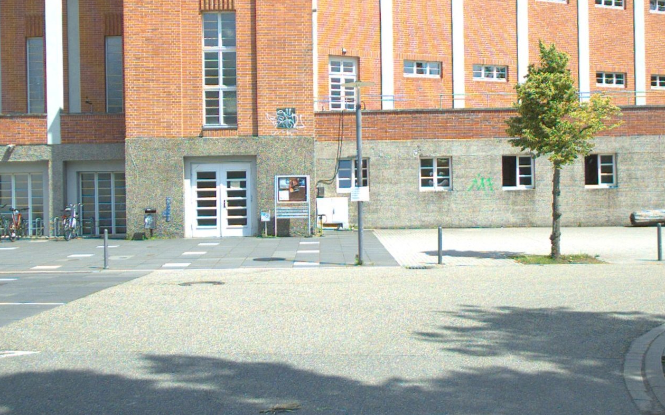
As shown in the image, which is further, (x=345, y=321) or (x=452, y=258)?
(x=452, y=258)

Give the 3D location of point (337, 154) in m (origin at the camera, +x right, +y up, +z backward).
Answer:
(0.16, 1.80, -30.37)

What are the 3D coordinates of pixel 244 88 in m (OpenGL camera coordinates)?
(-2.86, 3.67, -27.49)

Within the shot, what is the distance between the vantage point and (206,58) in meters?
27.8

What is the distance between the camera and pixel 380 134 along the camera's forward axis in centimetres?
3038

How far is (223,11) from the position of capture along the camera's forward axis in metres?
27.7

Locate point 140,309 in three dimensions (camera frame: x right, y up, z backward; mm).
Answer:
(-2489, -1259, -11057)

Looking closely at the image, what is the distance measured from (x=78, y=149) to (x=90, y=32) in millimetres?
4994

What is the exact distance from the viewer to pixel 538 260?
1925 cm

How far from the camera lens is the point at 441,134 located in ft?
99.8

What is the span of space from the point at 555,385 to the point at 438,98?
1093 inches

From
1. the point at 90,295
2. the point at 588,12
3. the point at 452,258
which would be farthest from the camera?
the point at 588,12

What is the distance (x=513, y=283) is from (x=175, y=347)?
7.26 meters

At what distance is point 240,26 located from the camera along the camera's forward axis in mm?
27451

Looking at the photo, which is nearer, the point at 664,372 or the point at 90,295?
the point at 664,372

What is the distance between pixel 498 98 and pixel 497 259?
1673 cm

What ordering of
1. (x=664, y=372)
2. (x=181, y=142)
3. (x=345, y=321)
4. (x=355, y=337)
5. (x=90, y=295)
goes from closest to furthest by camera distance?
(x=664, y=372) → (x=355, y=337) → (x=345, y=321) → (x=90, y=295) → (x=181, y=142)

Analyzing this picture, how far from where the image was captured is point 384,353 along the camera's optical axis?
7874 mm

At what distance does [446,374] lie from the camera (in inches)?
280

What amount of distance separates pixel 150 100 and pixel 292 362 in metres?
21.2

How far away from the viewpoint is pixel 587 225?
3051 cm

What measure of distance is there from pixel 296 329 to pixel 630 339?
135 inches

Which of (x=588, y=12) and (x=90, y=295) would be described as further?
(x=588, y=12)
